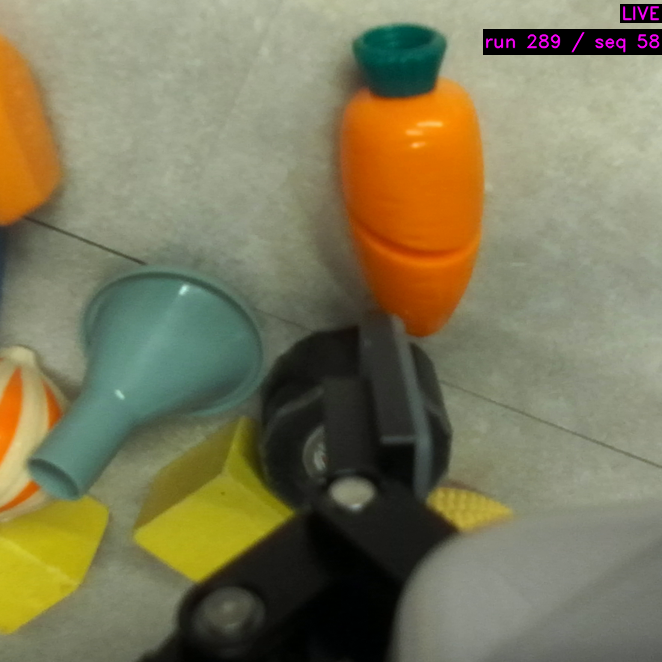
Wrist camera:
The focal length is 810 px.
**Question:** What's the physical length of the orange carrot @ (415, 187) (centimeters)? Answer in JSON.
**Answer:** {"result_cm": 7.8}

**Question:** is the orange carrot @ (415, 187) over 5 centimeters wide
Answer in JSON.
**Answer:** {"result": false}

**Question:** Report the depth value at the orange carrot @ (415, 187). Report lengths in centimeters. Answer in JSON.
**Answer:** {"result_cm": 18.3}

